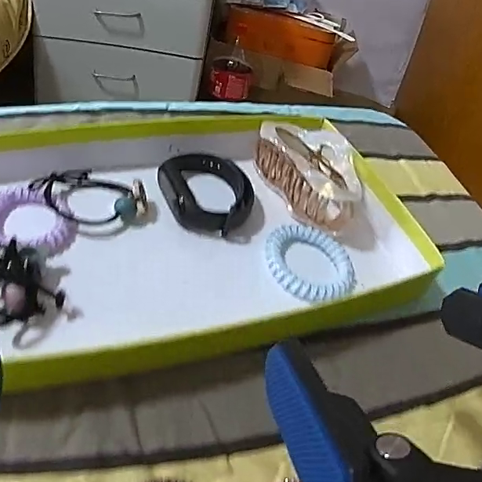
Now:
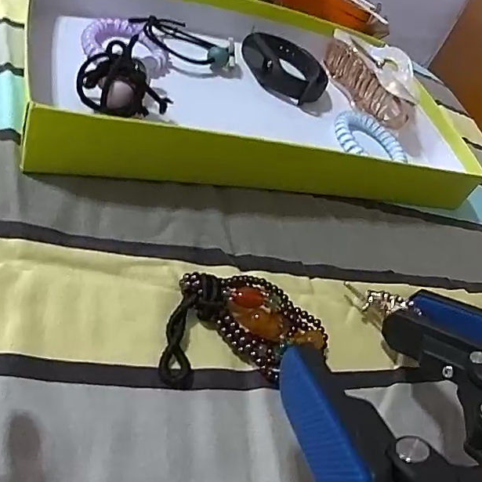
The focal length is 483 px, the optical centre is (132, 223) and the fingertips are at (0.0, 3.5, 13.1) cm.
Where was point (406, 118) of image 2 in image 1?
[351, 213]
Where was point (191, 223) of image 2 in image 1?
[96, 426]
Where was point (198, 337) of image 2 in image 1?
out of view
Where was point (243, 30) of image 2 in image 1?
[159, 156]
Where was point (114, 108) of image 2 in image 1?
[11, 313]
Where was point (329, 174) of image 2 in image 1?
[242, 340]
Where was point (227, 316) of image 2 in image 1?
out of view
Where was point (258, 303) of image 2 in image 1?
out of view
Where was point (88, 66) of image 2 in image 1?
out of view
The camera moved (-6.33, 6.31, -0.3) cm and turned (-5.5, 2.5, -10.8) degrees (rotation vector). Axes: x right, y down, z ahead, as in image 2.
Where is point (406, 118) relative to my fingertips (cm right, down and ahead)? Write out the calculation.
In image 1: (351, 213)
Lens distortion: too large to triangulate
Estimated depth ≈ 28.5 cm
Right of the camera ≈ 18.7 cm
Down from the camera ≈ -7.1 cm
From the fingertips = (right, down, depth) - fingertips = (18.7, -7.1, 28.5) - (0.0, 3.5, 13.1) = (18.7, -10.6, 15.4) cm
Between the fingers? no
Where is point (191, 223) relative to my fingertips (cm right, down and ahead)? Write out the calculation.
In image 1: (96, 426)
Lens distortion: noticeable, but triangulation still works here
Without the rotation = (96, 426) rotated by (5.5, -2.5, 10.8) degrees = (44, 363)
Shift in x = 44 - 191 = -147 px
Pixels from centre = 44 - 132 = -88 px
Depth = (focal length * move right - pixels from centre * move ahead) / shift = (483 * (-6.33) - (-88) * (-0.3)) / (-147) = (-3057.39 - 26.4) / (-147) = -3083.79 / (-147) = 21.0 cm
Right of the camera = (x - centre x) * depth / focal length = (191 - 132) * 21.0 / 483 = 2.6 cm
Down from the camera = (y - centre y) * depth / focal length = (223 - 223) * 21.0 / 483 = 0.0 cm
From the fingertips = (right, down, depth) - fingertips = (2.6, 0.0, 21.0) - (0.0, 3.5, 13.1) = (2.6, -3.5, 7.9) cm
Between the fingers? no
